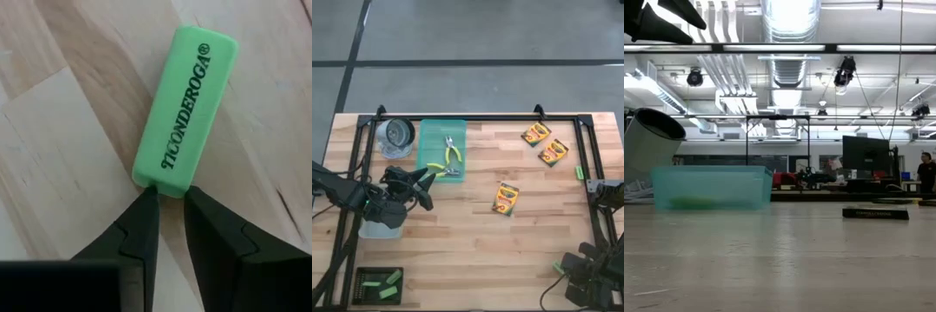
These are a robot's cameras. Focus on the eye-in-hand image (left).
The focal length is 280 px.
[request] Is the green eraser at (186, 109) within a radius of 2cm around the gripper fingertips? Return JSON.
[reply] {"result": false}
